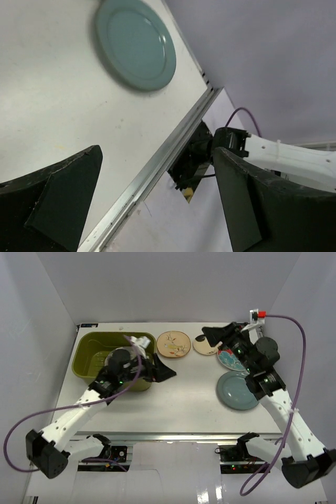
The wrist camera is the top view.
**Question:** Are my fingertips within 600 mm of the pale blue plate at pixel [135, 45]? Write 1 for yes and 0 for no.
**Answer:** 1

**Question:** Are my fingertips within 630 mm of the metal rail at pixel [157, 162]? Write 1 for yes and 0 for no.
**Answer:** 1

